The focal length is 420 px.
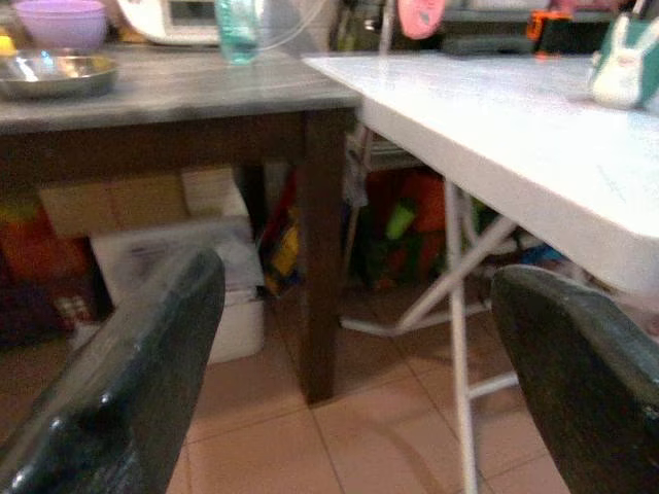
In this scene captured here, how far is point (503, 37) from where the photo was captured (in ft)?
2.95

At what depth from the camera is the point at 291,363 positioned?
43.07 inches

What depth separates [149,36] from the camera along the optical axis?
801mm

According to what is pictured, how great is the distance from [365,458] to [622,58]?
832mm

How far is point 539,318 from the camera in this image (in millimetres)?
82

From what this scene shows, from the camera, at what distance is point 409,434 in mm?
933

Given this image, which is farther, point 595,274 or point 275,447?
point 275,447

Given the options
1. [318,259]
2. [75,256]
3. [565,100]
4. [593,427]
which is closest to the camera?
[593,427]

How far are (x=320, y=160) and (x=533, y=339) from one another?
57.4cm

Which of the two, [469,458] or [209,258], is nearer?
[209,258]

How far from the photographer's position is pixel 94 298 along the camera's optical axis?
1.12 metres

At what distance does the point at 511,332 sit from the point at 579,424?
0.03 metres

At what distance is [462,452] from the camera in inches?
32.40

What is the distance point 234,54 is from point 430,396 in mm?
860

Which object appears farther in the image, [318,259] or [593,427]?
[318,259]

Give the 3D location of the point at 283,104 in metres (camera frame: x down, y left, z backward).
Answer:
(-0.188, 0.068, -0.550)

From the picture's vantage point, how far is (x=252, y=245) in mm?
1041

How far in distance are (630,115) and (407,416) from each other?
2.433ft

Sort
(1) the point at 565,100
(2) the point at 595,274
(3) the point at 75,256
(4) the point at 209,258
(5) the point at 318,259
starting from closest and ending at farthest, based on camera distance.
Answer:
1. (4) the point at 209,258
2. (2) the point at 595,274
3. (1) the point at 565,100
4. (5) the point at 318,259
5. (3) the point at 75,256

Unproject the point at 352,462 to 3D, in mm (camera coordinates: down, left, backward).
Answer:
(454, -37, -882)

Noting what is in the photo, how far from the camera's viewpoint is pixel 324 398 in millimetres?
996

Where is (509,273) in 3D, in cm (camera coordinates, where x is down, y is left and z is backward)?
(0.6, -4.0, -9.6)

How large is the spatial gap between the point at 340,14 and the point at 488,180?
0.87 m
